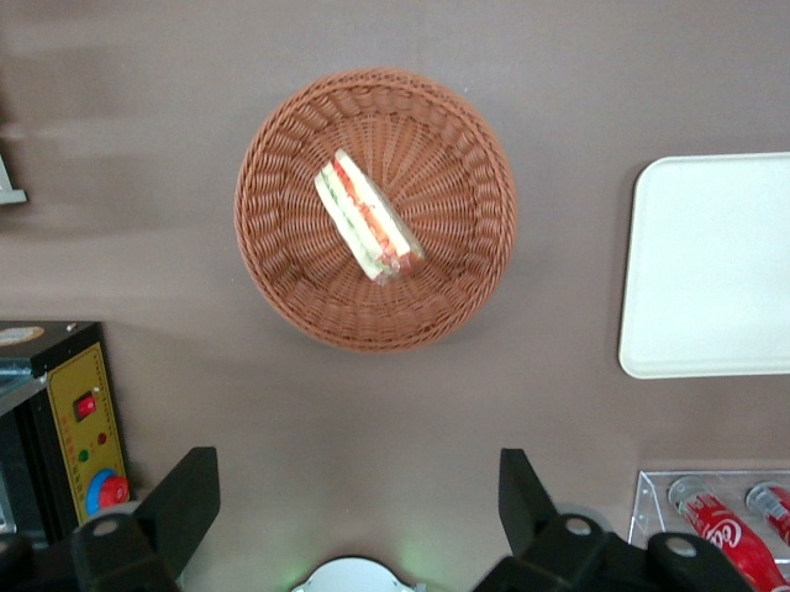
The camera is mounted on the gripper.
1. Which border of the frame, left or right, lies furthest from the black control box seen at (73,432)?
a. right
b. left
a
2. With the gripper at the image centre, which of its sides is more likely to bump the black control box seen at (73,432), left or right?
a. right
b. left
b
